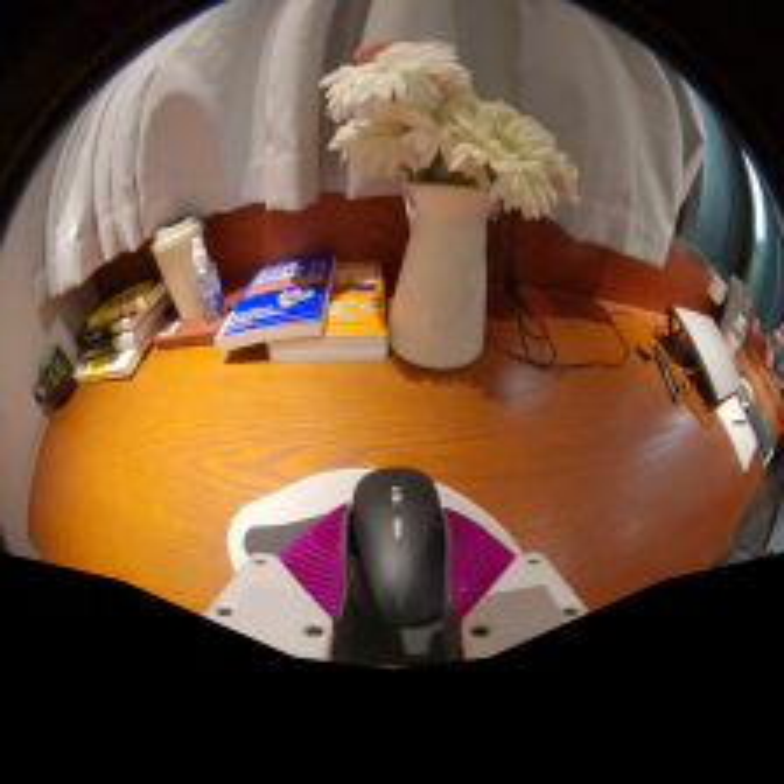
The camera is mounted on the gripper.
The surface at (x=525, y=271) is 1.5 inches above the table.
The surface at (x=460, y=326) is 2.3 inches above the table.
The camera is 10.1 inches above the table.
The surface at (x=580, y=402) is 0.0 inches above the table.
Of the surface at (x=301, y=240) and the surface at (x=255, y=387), the surface at (x=255, y=387) is lower.
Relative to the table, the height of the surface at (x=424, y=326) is 2.2 inches.
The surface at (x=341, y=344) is 1.0 inches above the table.
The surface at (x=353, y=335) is 1.4 inches above the table.
